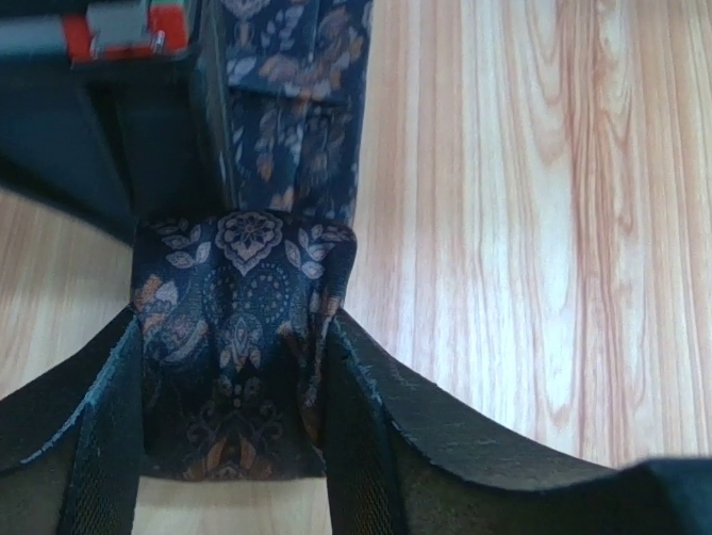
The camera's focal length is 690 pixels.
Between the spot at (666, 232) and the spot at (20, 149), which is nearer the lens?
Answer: the spot at (20, 149)
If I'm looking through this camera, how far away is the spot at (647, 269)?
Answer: around 8.5 inches
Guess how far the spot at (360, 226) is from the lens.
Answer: around 8.1 inches
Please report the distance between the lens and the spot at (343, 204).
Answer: around 7.1 inches
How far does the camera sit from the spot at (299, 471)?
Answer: around 6.0 inches
